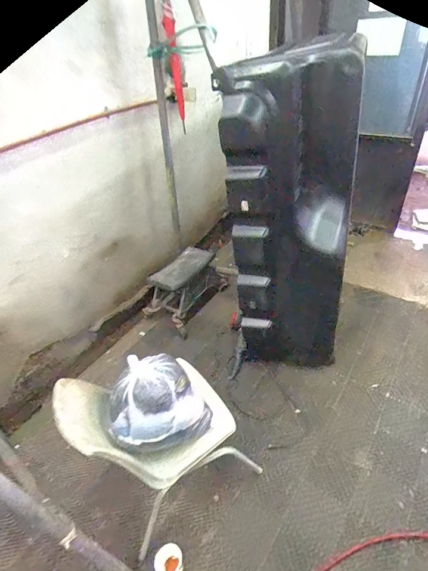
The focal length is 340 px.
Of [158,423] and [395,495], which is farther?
[395,495]

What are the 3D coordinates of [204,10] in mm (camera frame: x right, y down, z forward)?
(-51, -1427, 1749)

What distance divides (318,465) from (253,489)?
318 mm

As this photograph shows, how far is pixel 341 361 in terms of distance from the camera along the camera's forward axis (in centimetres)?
192.1

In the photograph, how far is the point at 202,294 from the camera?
237.0cm

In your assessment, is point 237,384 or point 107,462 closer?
point 107,462

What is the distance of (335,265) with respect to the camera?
1.628m

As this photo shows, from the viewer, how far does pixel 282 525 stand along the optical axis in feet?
4.429

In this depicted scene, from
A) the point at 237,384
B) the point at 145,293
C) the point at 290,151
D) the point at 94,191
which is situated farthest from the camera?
the point at 145,293

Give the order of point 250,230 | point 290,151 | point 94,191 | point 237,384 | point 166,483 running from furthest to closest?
1. point 94,191
2. point 237,384
3. point 250,230
4. point 290,151
5. point 166,483

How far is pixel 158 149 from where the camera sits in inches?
100.93

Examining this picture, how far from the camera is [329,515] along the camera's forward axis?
136.6cm

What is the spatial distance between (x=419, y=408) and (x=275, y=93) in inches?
63.24

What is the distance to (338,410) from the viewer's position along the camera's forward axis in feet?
5.624

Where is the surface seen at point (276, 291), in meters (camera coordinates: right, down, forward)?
(0.316, 0.032, 1.710)

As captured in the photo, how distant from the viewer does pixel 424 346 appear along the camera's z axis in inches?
79.15

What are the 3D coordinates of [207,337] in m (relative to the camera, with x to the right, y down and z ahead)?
(-0.044, 0.335, 2.188)

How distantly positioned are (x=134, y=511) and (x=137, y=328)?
108.8 centimetres

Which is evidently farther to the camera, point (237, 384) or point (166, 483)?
point (237, 384)

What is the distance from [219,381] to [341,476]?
73.8 cm

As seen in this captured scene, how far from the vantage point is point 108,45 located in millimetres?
1861

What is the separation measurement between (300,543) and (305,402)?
2.021 feet

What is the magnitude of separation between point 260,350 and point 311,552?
89.8cm
